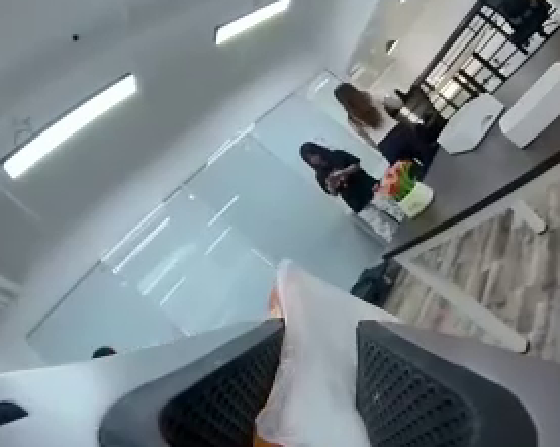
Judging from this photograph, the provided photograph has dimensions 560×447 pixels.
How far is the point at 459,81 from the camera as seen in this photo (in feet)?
9.90

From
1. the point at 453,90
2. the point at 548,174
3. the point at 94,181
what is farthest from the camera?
the point at 453,90

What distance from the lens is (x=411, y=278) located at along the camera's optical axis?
104.34 inches

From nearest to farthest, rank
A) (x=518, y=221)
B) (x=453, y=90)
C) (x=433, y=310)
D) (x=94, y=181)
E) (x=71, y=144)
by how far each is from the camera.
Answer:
(x=518, y=221), (x=433, y=310), (x=71, y=144), (x=94, y=181), (x=453, y=90)

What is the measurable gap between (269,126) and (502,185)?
138.49 inches

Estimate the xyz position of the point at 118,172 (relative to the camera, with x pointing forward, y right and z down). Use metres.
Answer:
(3.380, -1.890, -0.538)

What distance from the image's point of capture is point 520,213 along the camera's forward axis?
1325mm

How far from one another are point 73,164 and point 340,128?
3.29 metres

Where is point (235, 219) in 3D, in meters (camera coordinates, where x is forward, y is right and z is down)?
(3.385, -0.488, -0.039)

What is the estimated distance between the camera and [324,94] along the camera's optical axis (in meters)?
4.17

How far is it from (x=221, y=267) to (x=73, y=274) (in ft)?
5.26

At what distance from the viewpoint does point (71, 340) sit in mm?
2867

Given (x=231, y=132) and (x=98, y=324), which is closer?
(x=98, y=324)

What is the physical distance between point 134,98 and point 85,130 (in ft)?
2.09

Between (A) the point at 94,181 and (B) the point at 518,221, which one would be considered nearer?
(B) the point at 518,221

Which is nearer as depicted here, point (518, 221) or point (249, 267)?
point (518, 221)

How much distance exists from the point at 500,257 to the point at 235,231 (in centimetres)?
252.0

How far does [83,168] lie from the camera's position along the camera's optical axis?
10.165 feet

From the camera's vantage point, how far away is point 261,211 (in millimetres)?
3456

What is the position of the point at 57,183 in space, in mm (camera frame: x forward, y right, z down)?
(2940, -2376, -353)

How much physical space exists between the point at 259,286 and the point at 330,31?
3.84 meters

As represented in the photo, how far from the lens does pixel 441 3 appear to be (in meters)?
4.75

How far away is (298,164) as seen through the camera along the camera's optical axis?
12.160 ft
